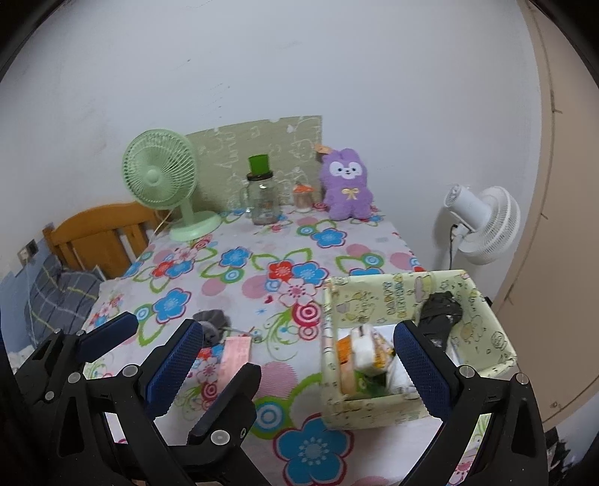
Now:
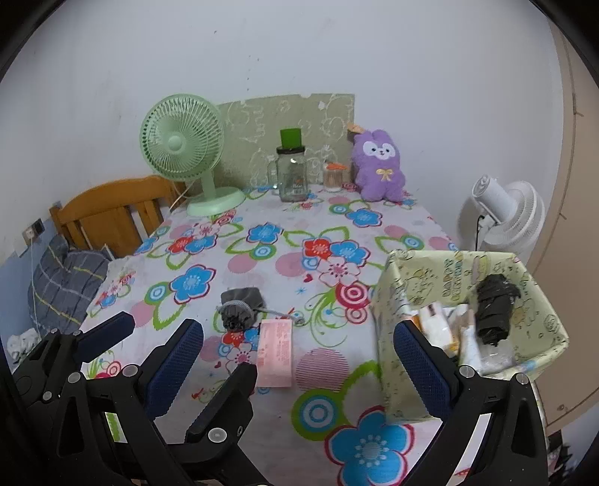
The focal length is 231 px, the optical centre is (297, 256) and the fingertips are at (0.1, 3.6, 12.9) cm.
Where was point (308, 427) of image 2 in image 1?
[260, 428]
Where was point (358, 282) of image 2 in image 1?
[313, 301]
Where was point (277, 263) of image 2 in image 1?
[244, 285]
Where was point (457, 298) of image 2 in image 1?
[404, 315]
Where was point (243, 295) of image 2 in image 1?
[209, 316]
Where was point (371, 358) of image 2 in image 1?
[318, 371]
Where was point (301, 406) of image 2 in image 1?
[255, 410]
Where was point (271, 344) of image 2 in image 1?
[232, 358]
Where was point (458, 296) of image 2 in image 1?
[404, 313]
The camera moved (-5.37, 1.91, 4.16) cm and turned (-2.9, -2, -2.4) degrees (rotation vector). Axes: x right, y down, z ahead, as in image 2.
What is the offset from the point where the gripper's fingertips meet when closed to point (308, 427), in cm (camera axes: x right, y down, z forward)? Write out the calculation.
Match in image 1: (260, 428)
Lens distortion: too large to triangulate
Estimated depth ~ 17.7 cm
Right of the camera ~ 1.1 cm
Down from the camera ~ 16.4 cm
Offset = (right, down, depth) - fingertips = (1.1, 16.4, 17.7) - (0.1, 3.6, 12.9) = (1.0, 12.8, 4.8) cm
Would the fingertips close on that exact spot? no
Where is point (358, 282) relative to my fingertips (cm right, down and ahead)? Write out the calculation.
Match in image 1: (313, 301)
Lens distortion: small
With the camera's turn undone = (313, 301) rotated by (2.9, 2, 2.4) degrees = (319, 290)
Disparity in x = 319 - 358 = -39 px
Pixels from centre = 319 - 297 = 22 px
Depth = (focal length * move right - pixels from centre * move ahead) / disparity = (231 * (-5.37) - 22 * 4.16) / (-39) = (-1240.47 - 91.52) / (-39) = -1331.99 / (-39) = 34.2 cm
Right of the camera ~ 9.2 cm
Down from the camera ~ 3.9 cm
Offset = (right, down, depth) - fingertips = (9.2, 3.9, 34.2) - (0.1, 3.6, 12.9) = (9.1, 0.3, 21.3) cm
Would the fingertips close on that exact spot? no
